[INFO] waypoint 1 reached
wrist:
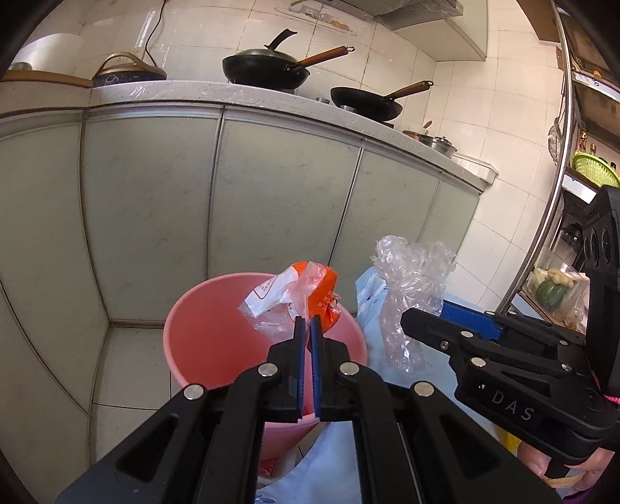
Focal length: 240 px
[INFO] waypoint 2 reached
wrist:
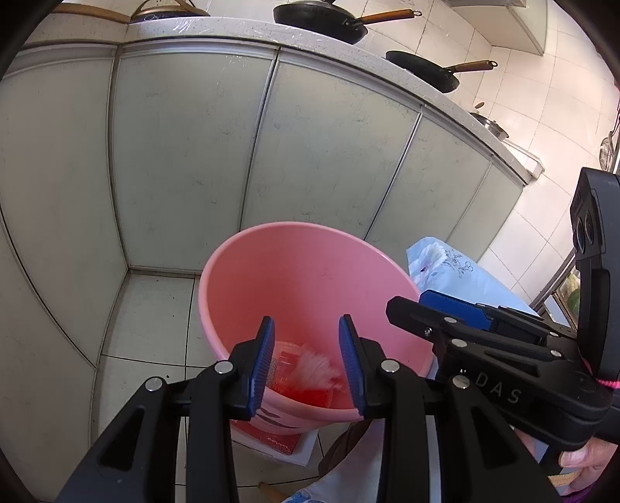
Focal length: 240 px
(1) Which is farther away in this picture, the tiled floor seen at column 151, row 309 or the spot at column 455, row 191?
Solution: The spot at column 455, row 191.
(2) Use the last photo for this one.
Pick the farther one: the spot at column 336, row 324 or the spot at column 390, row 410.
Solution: The spot at column 336, row 324.
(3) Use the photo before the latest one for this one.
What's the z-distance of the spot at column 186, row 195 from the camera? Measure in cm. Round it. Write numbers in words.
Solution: Fifty-two centimetres.
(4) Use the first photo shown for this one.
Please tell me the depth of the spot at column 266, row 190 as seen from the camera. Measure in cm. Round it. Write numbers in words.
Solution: Sixty centimetres.
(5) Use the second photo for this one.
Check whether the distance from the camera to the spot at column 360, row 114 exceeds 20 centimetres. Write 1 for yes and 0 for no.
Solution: 1
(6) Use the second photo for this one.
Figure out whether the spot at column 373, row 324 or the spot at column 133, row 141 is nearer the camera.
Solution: The spot at column 373, row 324.
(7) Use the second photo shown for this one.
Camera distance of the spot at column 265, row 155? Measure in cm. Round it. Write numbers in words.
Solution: Fifty-two centimetres.
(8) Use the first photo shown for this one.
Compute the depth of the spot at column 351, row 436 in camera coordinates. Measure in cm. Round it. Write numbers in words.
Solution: Sixteen centimetres.
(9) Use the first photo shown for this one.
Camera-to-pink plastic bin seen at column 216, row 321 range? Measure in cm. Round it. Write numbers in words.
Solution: Thirty-one centimetres.
